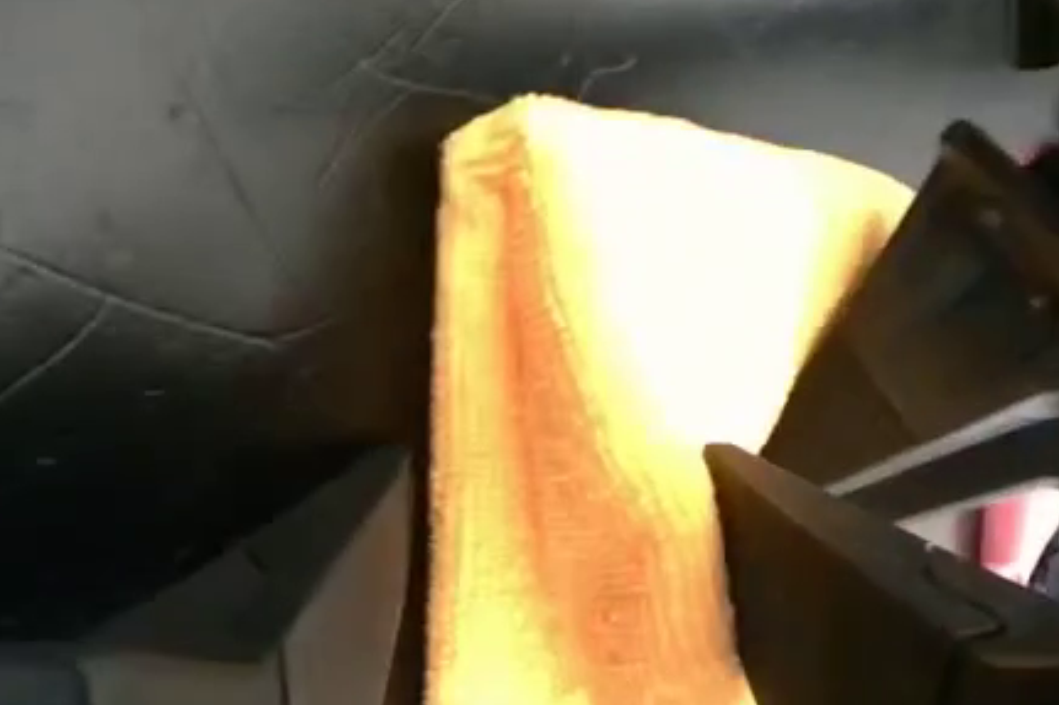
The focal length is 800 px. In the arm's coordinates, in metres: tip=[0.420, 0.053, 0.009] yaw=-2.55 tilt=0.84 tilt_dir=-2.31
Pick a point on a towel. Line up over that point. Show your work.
Towel: pixel (593, 337)
Where the gripper would land: (551, 475)
Offset right in the picture ≈ -0.002 m
Offset up in the picture ≈ 0.021 m
Picture right, in the arm's axes = (cos(yaw), sin(yaw)) = (cos(-2.55), sin(-2.55)) = (-0.830, -0.558)
Picture up, in the arm's axes = (-sin(yaw), cos(yaw)) = (0.558, -0.830)
Move = offset right · picture right + offset up · picture up = -0.002 · (-0.830, -0.558) + 0.021 · (0.558, -0.830) = (0.013, -0.016) m
Goal = tip + move = (0.420, 0.053) + (0.013, -0.016) = (0.433, 0.037) m
Distance to move = √(0.013² + (-0.016)²) = 0.021 m
Lined up before the move (within 0.02 m)? 0.021 ≥ 0.02, so no
